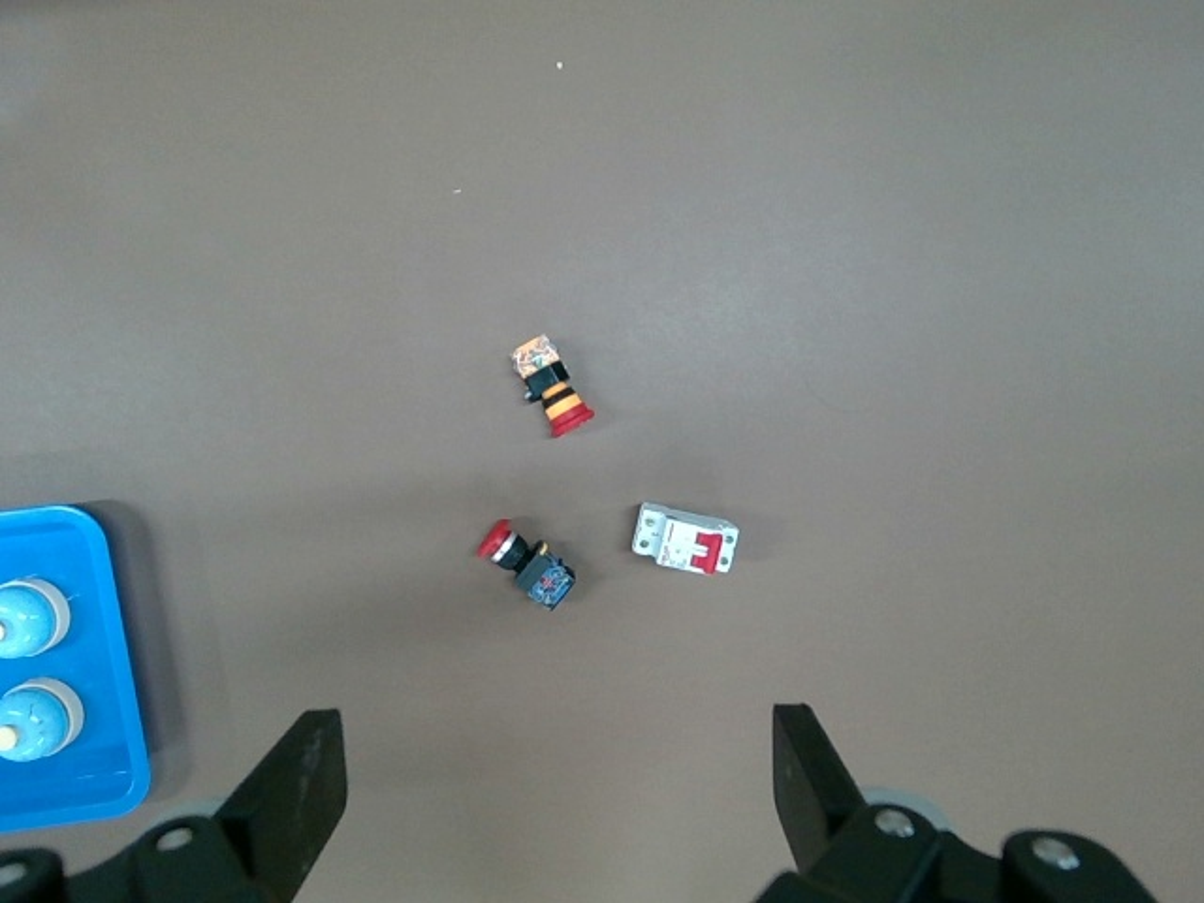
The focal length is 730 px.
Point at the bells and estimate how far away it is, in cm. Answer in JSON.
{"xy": [29, 616], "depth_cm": 57.5}
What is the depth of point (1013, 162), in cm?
58.3
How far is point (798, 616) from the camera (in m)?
0.62
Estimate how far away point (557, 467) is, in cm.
60.4
